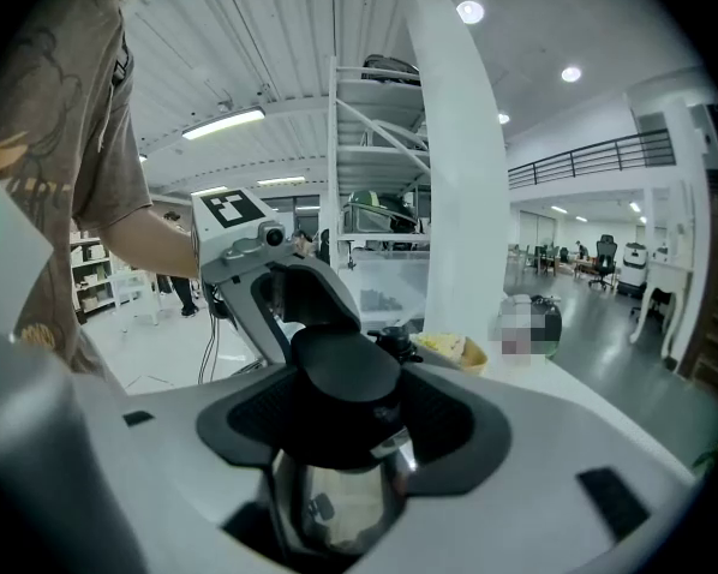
Question: which one is more distant the surface at column 351, row 317 or the surface at column 401, row 173
Answer: surface at column 401, row 173

Question: which one is more distant the surface at column 388, row 111 or the surface at column 273, row 293
Answer: surface at column 388, row 111

Question: which one is more distant the surface at column 233, row 216 or the surface at column 384, row 286
Answer: surface at column 384, row 286

Question: What's the range from the camera to the surface at column 349, row 204 in centimetres? A rough figure will do.
Answer: 86

